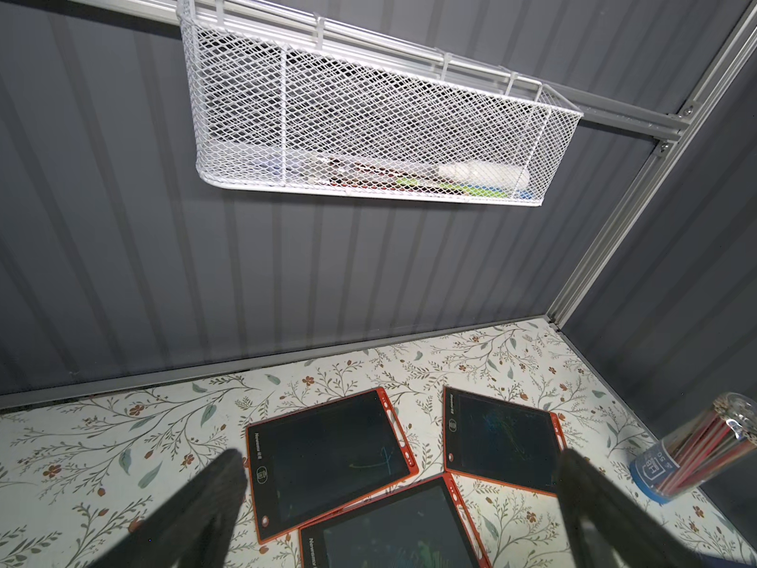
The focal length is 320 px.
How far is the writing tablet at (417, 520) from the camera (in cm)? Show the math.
True span: about 20.7 cm
Opposite edges: (319, 520), (472, 520)
Apparent span = 472 - 319 = 153 px
Distance from the camera = focal length * true span / apparent span = 320 * 20.7 / 153 = 43.3 cm
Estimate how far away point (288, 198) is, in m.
0.42
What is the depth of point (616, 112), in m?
0.51
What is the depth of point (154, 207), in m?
0.38
